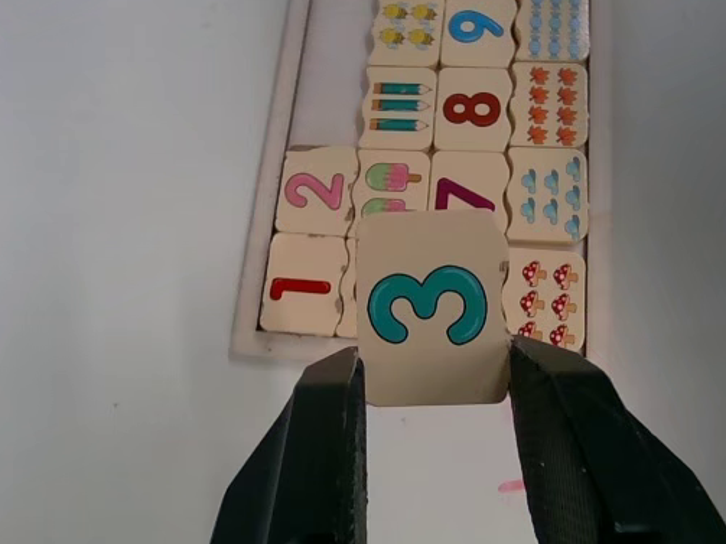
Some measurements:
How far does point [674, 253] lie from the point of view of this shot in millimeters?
193

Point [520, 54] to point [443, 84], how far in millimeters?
32

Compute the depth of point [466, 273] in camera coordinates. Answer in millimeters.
100

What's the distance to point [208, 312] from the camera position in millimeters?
206

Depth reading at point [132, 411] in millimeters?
198

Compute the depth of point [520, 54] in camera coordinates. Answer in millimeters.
218

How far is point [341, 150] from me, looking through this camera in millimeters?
215

